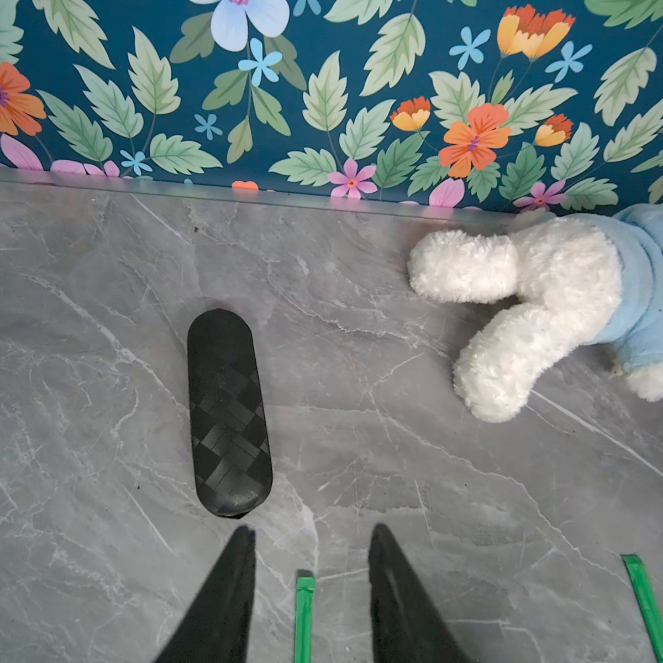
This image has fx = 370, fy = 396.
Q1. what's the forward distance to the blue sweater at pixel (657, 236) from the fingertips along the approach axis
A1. Something like 0.262 m.

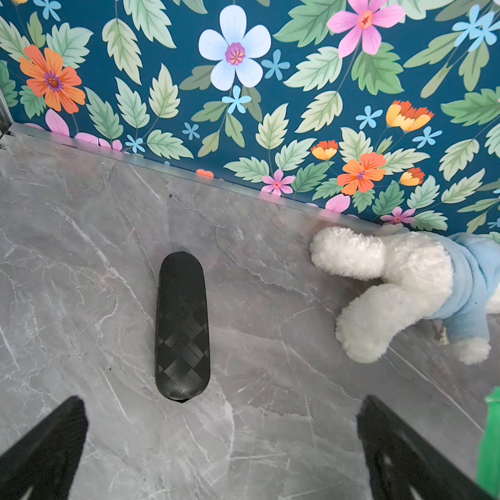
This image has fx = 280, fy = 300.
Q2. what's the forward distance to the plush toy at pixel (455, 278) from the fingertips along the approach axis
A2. Something like 0.243 m.

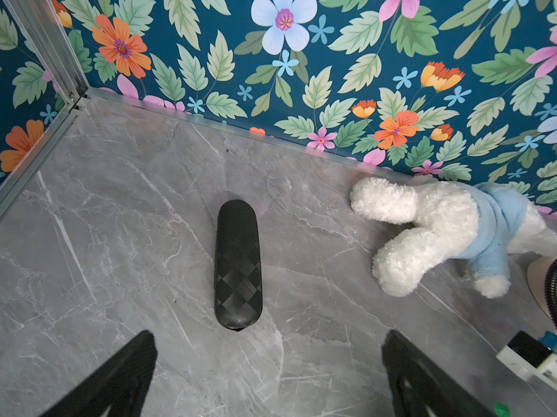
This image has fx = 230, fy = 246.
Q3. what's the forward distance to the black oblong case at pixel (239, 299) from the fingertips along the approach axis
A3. Something like 0.146 m.

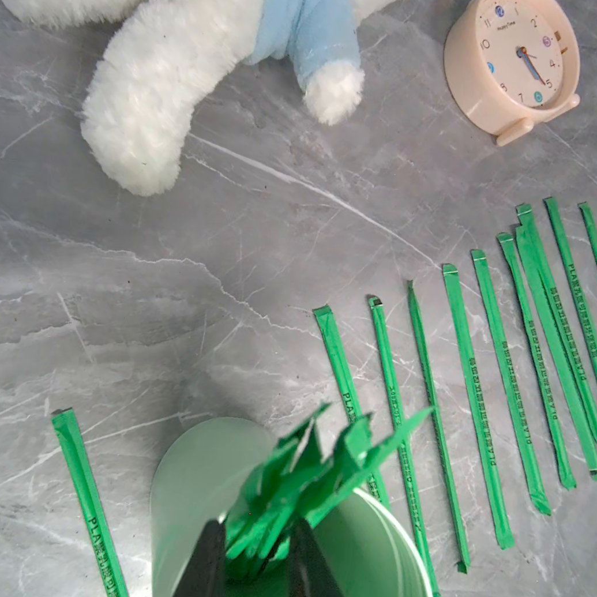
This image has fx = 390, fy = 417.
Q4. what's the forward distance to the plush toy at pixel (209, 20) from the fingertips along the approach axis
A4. Something like 0.217 m.

